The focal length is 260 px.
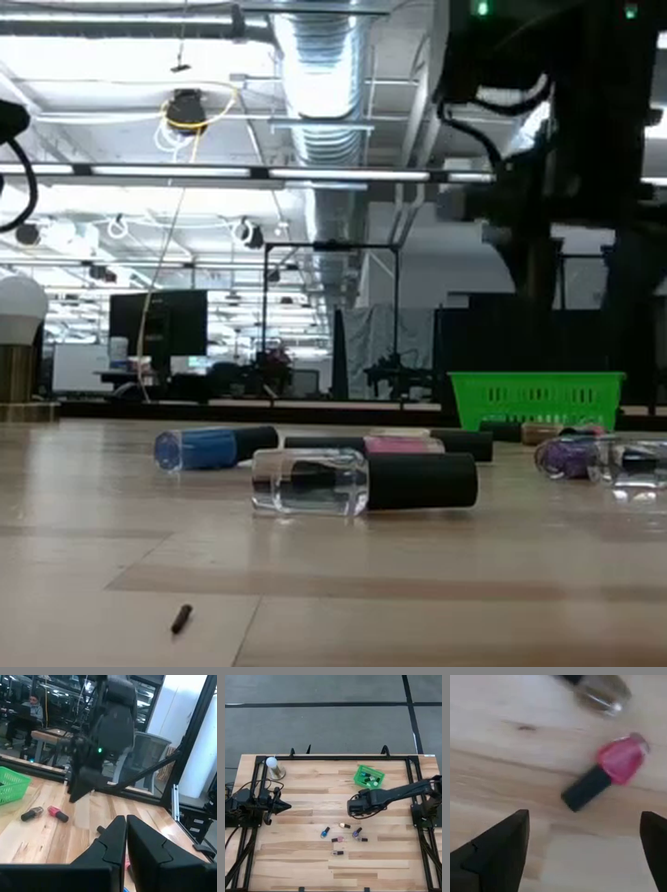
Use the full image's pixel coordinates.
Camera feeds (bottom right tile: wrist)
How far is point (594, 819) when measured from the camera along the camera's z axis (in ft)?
0.557

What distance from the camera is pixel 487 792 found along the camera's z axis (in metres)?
0.170

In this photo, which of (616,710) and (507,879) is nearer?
(507,879)

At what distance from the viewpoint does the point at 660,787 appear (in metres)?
0.166

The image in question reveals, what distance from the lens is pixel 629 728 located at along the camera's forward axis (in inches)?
6.37

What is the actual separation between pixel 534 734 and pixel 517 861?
0.095 metres

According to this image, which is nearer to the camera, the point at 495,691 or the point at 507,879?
the point at 507,879

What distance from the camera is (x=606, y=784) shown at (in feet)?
0.503

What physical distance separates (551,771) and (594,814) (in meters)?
0.040

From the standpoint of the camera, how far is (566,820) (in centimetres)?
17.1

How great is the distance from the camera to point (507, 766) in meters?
0.167

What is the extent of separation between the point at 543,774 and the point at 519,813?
0.221ft

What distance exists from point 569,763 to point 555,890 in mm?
88

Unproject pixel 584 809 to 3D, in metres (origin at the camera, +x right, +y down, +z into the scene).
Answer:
(0.017, 0.017, 0.169)

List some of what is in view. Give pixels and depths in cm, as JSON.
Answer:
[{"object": "metallic-toned bottle", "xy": [584, 676], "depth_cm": 14.7}, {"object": "pink bottle", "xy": [607, 771], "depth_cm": 15.2}]

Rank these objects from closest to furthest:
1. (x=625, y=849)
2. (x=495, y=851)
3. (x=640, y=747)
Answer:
(x=495, y=851)
(x=640, y=747)
(x=625, y=849)

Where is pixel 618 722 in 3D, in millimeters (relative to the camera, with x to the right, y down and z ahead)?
(38, -39, 161)

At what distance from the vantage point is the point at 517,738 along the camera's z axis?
0.165m
